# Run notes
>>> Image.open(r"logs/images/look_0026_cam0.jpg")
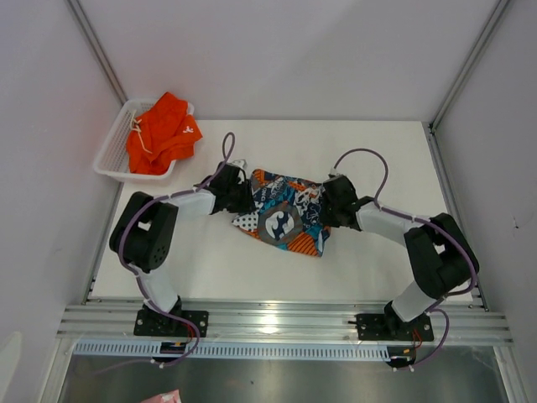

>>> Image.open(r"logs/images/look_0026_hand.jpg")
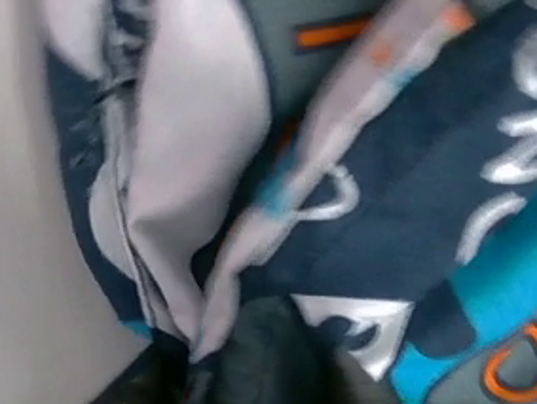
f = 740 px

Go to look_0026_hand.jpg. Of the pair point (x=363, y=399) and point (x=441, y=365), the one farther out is point (x=441, y=365).
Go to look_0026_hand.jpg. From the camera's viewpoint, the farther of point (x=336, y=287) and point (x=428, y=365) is point (x=428, y=365).
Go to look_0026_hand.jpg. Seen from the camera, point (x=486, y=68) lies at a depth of 0.125m.
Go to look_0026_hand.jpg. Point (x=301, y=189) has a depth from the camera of 0.121m.
